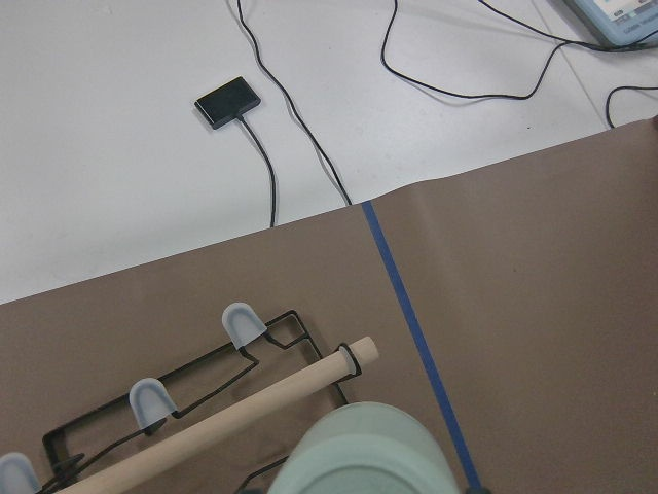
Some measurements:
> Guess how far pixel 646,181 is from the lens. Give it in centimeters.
52.6 cm or so.
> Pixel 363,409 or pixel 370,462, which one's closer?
That would be pixel 370,462.
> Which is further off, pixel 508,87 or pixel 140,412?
That's pixel 508,87.
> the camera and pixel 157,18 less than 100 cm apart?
Yep
